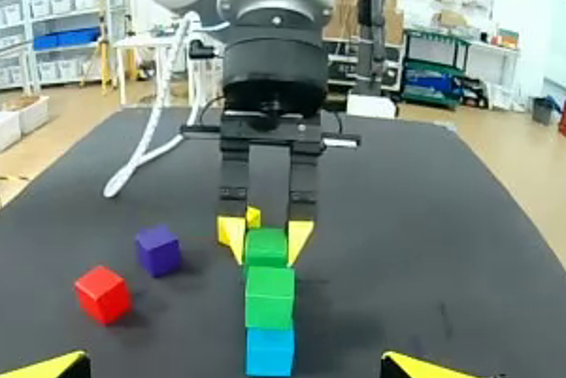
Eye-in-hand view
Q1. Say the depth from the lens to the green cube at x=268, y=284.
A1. 250 millimetres

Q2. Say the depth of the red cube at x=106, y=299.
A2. 285 millimetres

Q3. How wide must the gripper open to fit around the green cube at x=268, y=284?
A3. 29 millimetres

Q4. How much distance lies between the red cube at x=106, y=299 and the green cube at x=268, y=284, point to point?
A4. 127 millimetres

